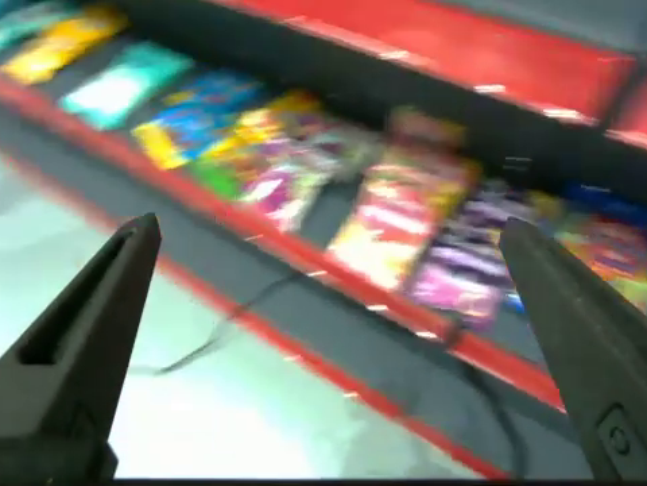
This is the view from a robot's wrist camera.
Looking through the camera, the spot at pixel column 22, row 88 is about 89.7 centimetres away.
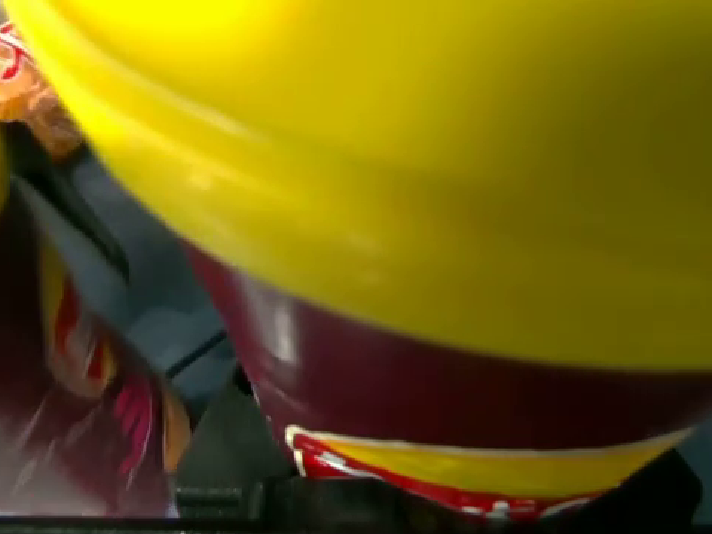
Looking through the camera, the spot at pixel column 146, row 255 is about 31.4 centimetres away.
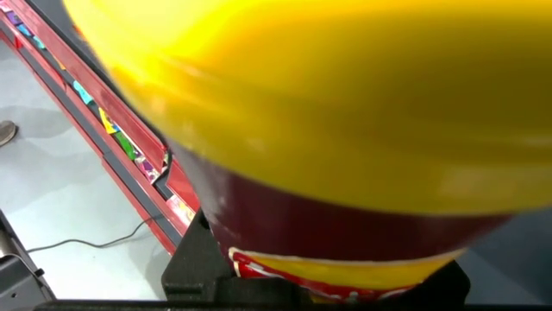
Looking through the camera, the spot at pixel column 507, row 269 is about 27.0 centimetres away.
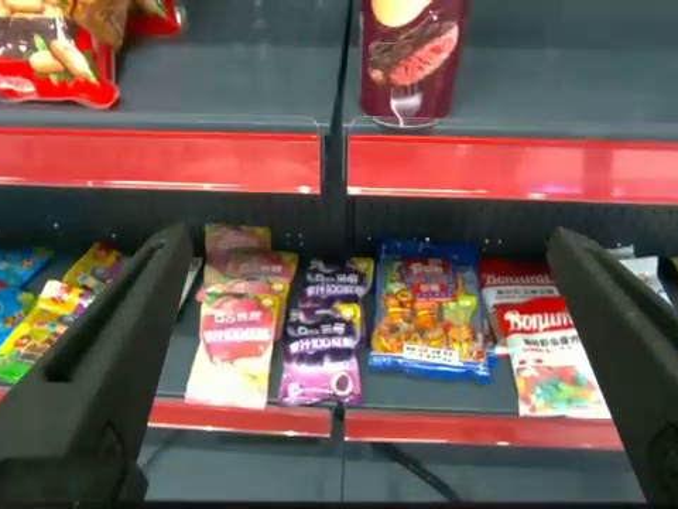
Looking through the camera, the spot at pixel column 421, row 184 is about 31.3 centimetres away.
